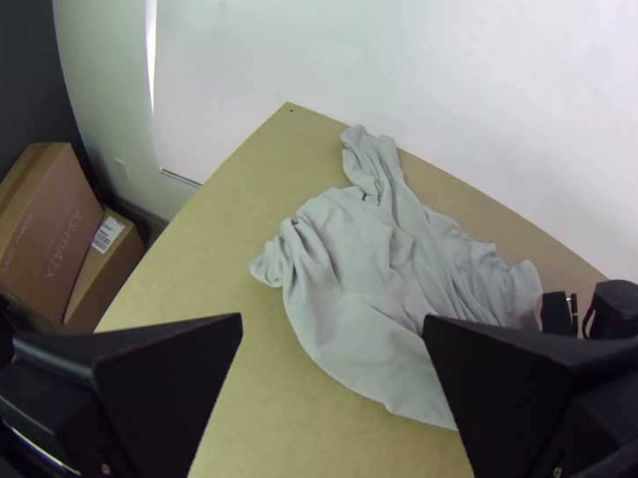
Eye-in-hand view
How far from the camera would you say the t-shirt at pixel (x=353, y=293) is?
~342 millimeters
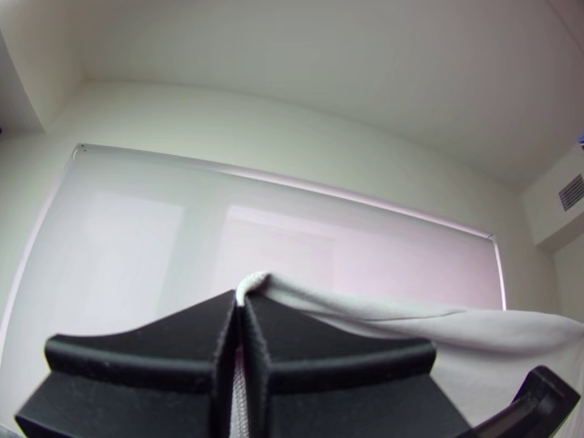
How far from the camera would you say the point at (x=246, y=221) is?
~802 millimeters
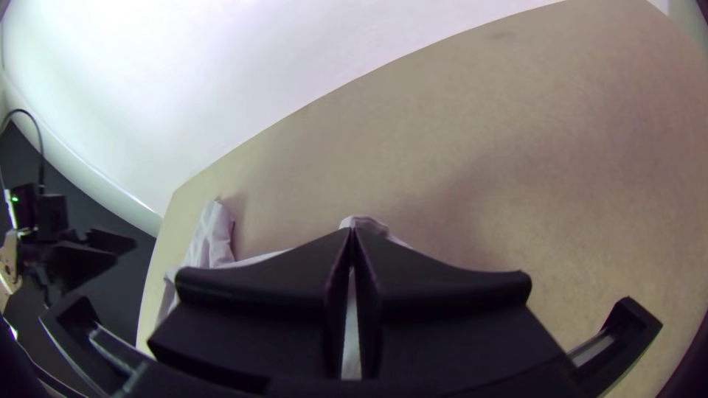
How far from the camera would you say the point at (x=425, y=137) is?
~219 millimeters
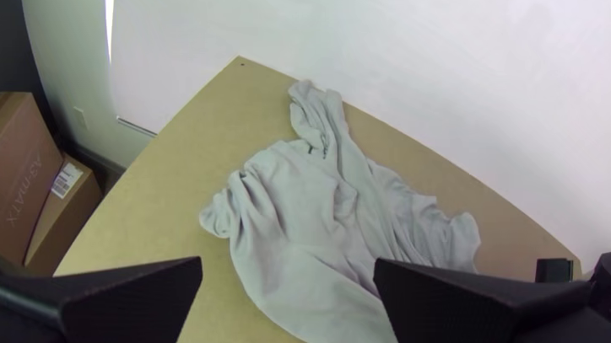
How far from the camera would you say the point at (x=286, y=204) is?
~361 millimeters
